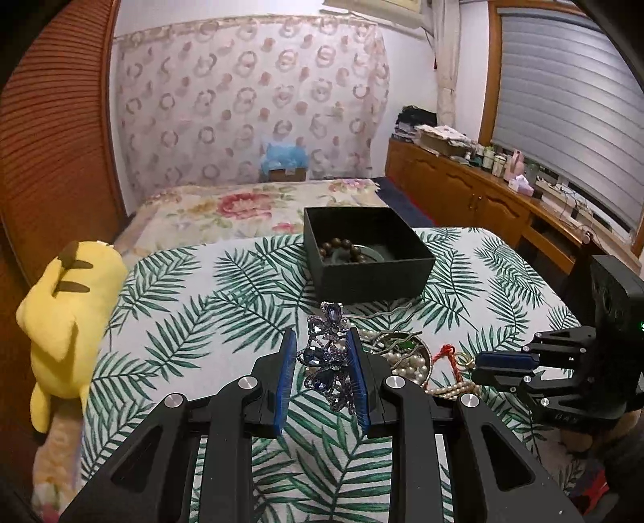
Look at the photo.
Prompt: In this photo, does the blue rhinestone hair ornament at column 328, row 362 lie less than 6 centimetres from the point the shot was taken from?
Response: nope

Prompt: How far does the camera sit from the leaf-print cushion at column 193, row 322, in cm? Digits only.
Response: 23.0

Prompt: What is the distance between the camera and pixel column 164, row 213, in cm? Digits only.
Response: 95.3

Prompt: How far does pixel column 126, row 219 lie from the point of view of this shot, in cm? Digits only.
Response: 95.9

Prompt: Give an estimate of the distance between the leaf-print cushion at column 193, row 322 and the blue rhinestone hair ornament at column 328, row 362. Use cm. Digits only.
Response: 17.9

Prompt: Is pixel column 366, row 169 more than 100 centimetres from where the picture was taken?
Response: yep

